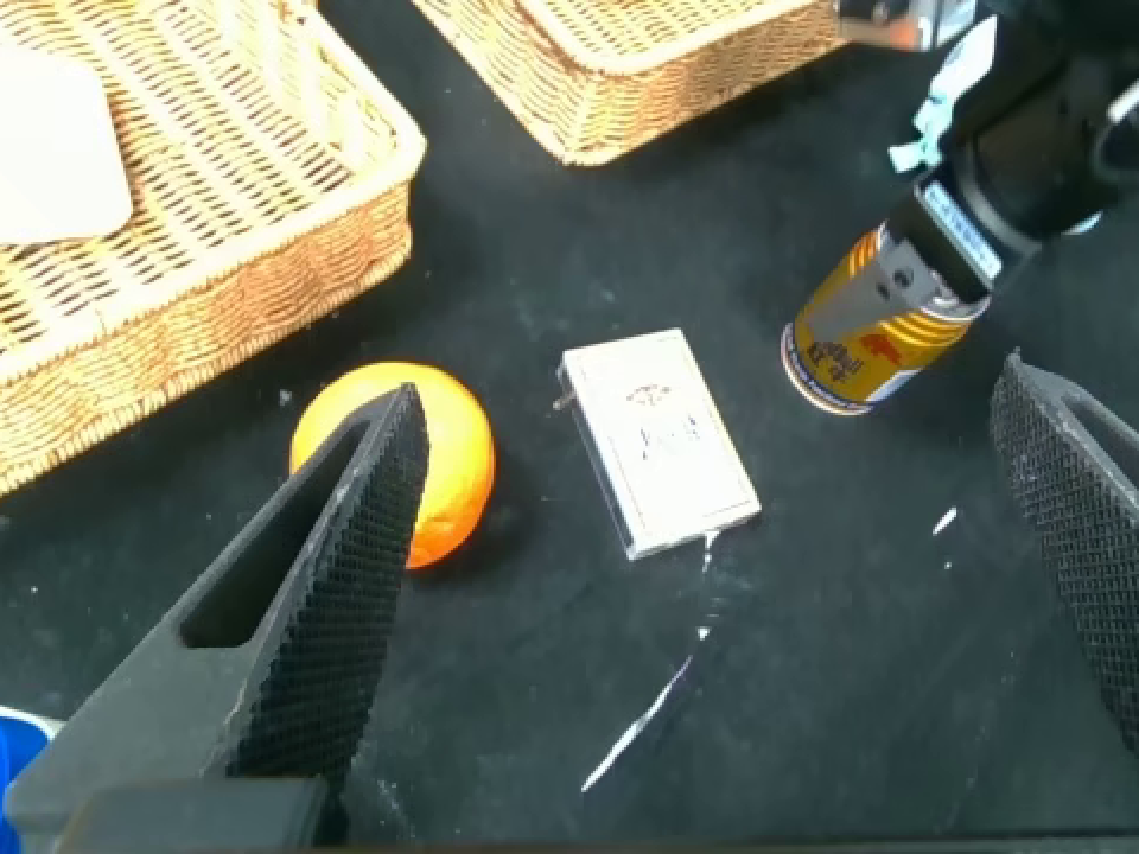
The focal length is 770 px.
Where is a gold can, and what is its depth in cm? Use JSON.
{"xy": [886, 319], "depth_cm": 33.9}
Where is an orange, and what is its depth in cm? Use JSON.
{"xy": [459, 478], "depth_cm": 26.4}
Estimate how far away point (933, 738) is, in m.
0.34
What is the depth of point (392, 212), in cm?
32.4
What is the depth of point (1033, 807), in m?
0.34
